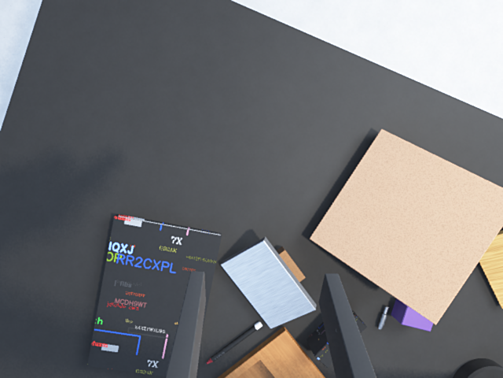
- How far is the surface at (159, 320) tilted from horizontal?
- approx. 0°
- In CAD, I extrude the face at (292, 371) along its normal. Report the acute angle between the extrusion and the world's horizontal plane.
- approx. 90°
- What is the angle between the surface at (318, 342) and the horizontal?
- approx. 90°
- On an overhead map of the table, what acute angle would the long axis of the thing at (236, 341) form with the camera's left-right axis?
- approx. 36°
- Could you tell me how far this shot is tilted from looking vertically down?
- approx. 8°
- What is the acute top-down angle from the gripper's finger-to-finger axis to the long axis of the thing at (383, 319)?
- approx. 75°
